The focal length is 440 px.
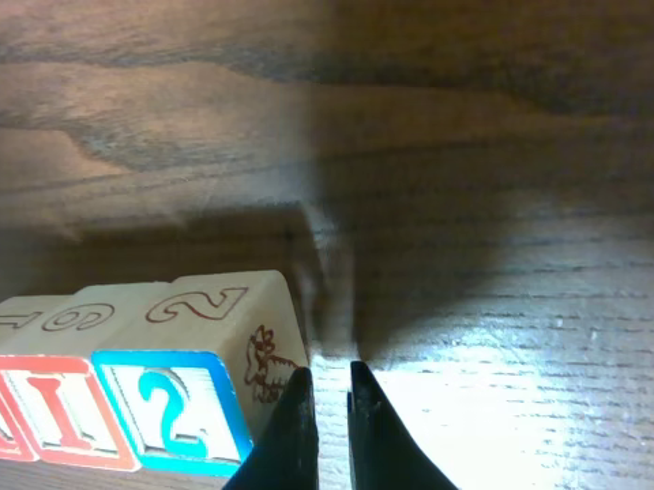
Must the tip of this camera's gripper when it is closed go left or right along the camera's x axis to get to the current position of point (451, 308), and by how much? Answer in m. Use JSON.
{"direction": "right", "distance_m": 0.027}

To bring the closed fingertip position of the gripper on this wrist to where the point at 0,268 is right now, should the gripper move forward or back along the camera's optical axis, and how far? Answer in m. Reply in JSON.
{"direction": "forward", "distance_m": 0.028}

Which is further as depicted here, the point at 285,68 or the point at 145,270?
the point at 145,270

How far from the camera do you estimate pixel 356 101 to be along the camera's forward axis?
0.08 meters

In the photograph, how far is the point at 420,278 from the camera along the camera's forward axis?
0.295ft

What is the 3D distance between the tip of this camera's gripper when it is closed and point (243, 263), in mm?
35

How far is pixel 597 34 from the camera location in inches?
2.62

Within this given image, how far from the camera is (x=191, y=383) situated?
0.250 feet

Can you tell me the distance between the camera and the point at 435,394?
10.1cm

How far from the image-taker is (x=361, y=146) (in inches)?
3.25

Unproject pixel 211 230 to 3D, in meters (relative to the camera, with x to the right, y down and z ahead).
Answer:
(-0.026, -0.003, 0.099)

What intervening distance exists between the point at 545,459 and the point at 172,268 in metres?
0.10

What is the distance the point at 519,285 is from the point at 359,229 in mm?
33

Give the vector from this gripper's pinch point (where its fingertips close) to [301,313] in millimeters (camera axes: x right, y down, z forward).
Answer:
(-4, -19, 6)

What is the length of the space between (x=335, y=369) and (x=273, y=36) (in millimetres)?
73

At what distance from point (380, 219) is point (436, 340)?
30mm

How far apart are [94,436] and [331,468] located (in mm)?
61

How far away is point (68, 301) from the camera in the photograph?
10.7 cm

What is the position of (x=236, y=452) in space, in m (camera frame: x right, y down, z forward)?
(-0.017, 0.038, 0.080)

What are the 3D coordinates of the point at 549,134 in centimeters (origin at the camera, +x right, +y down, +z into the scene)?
(3.7, -1.8, 7.4)

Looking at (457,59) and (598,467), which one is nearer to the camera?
(457,59)

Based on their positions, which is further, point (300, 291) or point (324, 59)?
point (300, 291)

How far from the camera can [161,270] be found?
107 mm

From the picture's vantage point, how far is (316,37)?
0.08 m
